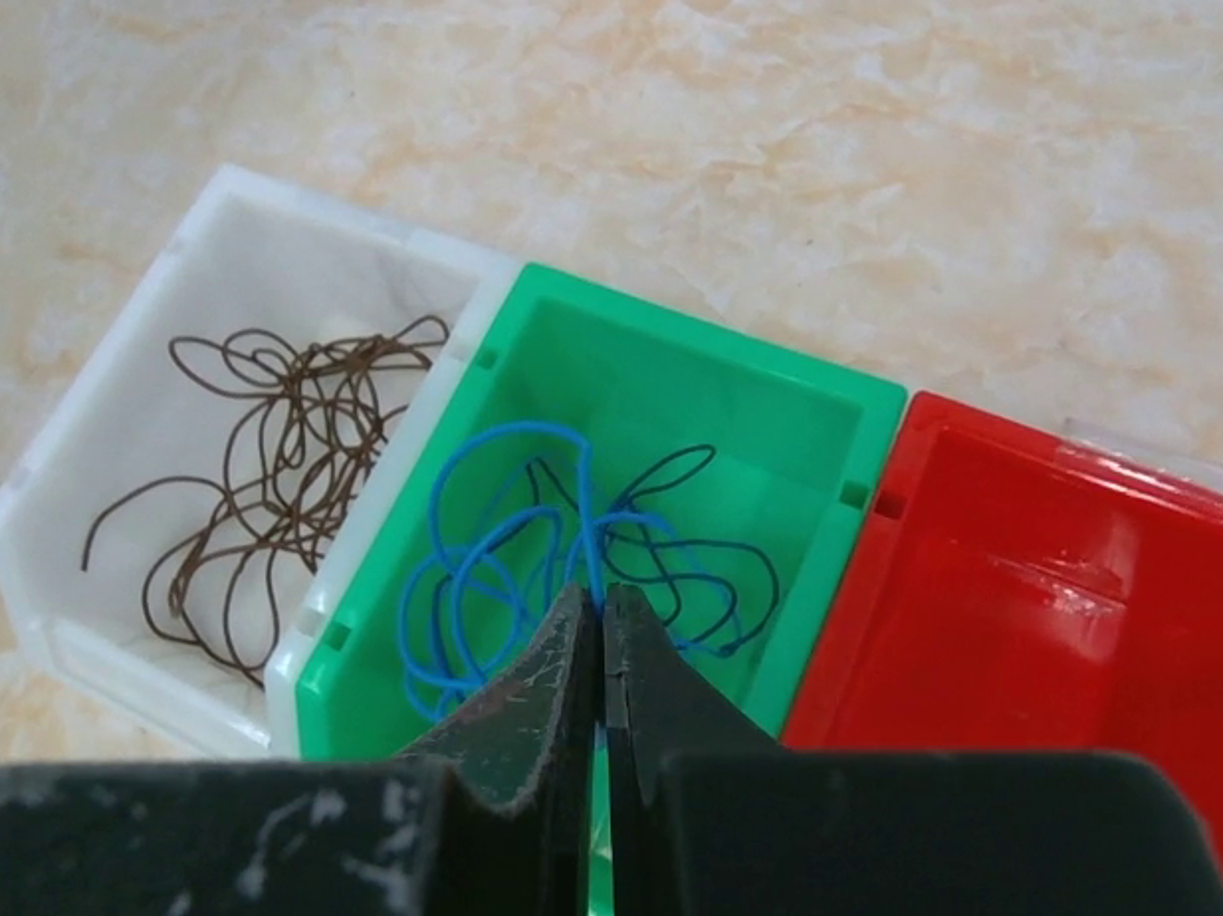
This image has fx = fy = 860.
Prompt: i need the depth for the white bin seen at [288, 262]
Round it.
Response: Approximately 31 cm.

